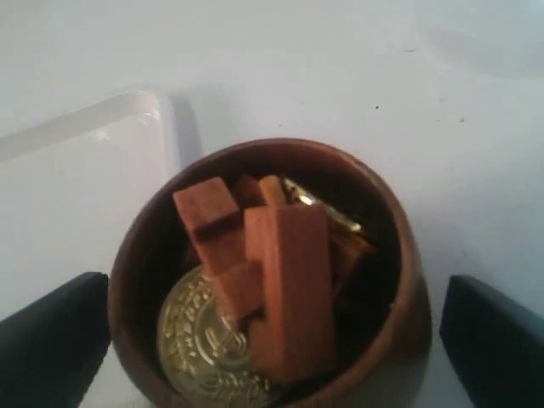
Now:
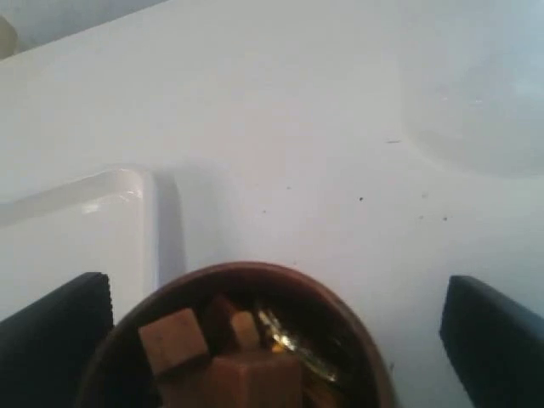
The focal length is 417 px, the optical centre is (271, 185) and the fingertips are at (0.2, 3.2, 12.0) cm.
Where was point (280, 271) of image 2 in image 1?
[303, 145]
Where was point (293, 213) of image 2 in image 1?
[309, 125]
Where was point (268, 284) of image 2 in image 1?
[291, 158]
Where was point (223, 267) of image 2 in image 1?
[247, 145]
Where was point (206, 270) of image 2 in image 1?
[231, 148]
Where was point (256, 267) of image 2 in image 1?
[279, 143]
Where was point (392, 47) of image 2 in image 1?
out of view
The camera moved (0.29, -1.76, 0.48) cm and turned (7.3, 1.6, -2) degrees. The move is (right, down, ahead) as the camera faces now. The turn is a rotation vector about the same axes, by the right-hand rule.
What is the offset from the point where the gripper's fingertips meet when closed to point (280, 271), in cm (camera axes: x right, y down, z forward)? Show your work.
In image 1: (303, 145)
Lens distortion: small
Without the rotation = (303, 145) rotated by (-7.3, -1.6, 2) degrees = (292, 199)
Parallax in y = 199 - 271 = -72 px
Pixels from centre = 199 - 185 = 14 px
Depth = (focal length · move down - pixels from centre · move ahead) / parallax = (417 · (-1.76) - 14 · 0.48) / (-72) = (-733.92 - 6.72) / (-72) = -740.64 / (-72) = 10.3 cm
Right of the camera = (x - centre x) · depth / focal length = (280 - 271) · 10.3 / 417 = 0.2 cm
Down from the camera = (y - centre y) · depth / focal length = (271 - 185) · 10.3 / 417 = 2.1 cm
Offset = (right, down, depth) - fingertips = (0.2, 2.1, 10.3) - (0.2, 3.2, 12.0) = (0.0, -1.1, -1.7) cm
Would closing now pinch that exact spot? maybe
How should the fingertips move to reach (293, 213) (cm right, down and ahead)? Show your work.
In image 1: (309, 125)
Lens distortion: small
Without the rotation = (309, 125) rotated by (-7.3, -1.6, 2) degrees = (298, 180)
Parallax in y = 180 - 213 = -33 px
Pixels from centre = 180 - 185 = -5 px
Depth = (focal length · move down - pixels from centre · move ahead) / parallax = (417 · (-1.76) - (-5) · 0.48) / (-33) = (-733.92 - (-2.4)) / (-33) = -731.52 / (-33) = 22.2 cm
Right of the camera = (x - centre x) · depth / focal length = (293 - 271) · 22.2 / 417 = 1.2 cm
Down from the camera = (y - centre y) · depth / focal length = (213 - 185) · 22.2 / 417 = 1.5 cm
Offset = (right, down, depth) - fingertips = (1.2, 1.5, 22.2) - (0.2, 3.2, 12.0) = (1.0, -1.7, 10.2) cm
Would closing now pinch that exact spot? no
